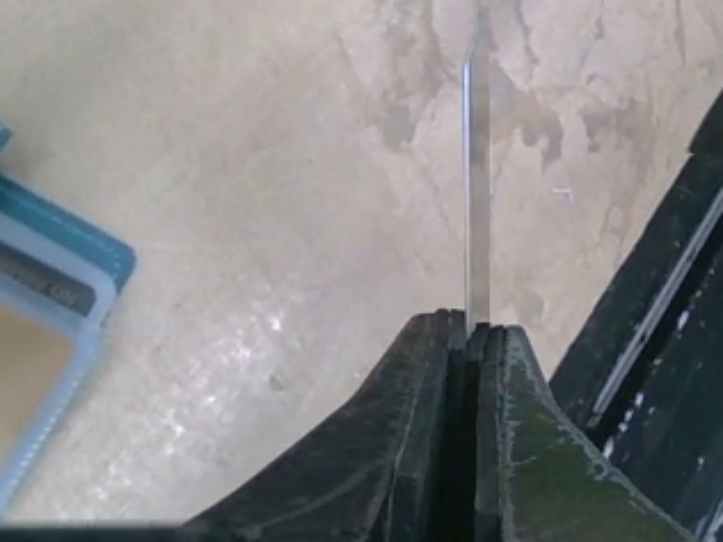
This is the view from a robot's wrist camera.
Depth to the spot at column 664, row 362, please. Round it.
About 15 inches from the camera.
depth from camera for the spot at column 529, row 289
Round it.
It's 14 inches away.
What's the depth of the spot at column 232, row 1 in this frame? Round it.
Its depth is about 11 inches.
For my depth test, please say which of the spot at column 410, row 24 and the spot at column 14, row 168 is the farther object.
The spot at column 410, row 24 is farther.
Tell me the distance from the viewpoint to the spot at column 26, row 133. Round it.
Depth: 10 inches.
